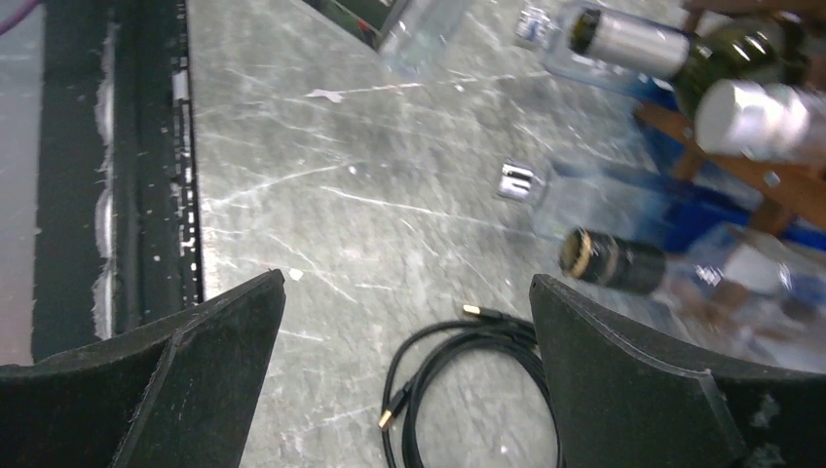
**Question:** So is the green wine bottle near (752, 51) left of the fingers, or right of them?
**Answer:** right

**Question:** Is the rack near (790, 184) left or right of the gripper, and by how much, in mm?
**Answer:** right by 218 mm

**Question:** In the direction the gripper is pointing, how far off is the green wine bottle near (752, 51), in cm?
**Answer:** around 17.5 cm

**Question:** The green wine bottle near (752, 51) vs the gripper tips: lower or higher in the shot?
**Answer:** higher

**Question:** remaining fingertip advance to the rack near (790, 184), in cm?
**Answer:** around 9.5 cm

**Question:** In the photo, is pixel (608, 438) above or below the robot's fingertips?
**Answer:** below

